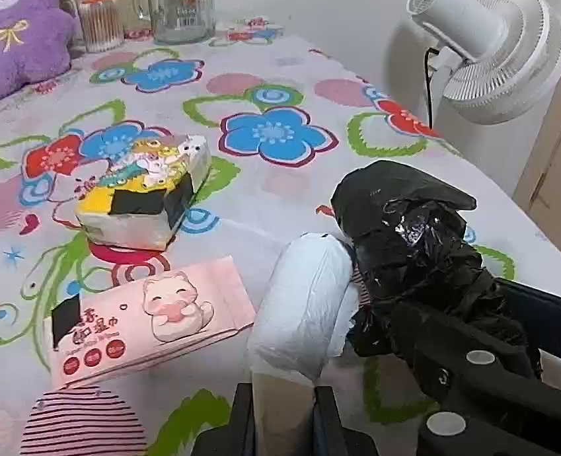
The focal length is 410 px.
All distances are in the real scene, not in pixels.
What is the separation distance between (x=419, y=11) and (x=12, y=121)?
592 mm

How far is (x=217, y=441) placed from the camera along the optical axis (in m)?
0.084

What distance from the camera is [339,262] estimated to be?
14.2 cm

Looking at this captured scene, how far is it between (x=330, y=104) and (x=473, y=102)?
1.350 ft

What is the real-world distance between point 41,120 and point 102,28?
209mm

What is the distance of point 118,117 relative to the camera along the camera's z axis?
12.36 inches

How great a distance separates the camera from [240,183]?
0.798 ft

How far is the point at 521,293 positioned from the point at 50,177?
0.283 meters

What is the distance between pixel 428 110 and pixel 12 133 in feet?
2.092

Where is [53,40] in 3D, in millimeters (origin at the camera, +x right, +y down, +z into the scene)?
(-265, -235, 395)

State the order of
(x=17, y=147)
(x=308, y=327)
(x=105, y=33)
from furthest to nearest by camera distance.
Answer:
(x=105, y=33) → (x=17, y=147) → (x=308, y=327)

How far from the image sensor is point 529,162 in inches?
44.04

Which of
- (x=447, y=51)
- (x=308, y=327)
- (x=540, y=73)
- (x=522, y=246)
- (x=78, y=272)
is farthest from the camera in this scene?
(x=447, y=51)

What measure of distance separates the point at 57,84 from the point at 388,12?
0.597m

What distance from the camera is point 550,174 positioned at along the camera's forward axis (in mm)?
1049

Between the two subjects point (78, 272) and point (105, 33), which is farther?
point (105, 33)

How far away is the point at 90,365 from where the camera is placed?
0.482ft

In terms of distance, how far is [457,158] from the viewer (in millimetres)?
276

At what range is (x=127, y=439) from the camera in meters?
0.130

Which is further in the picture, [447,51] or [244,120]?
[447,51]

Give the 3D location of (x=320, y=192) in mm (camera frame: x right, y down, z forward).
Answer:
(23, -21, 238)

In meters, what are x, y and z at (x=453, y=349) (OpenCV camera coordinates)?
(0.046, 0.031, 0.098)

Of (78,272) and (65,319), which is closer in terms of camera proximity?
(65,319)
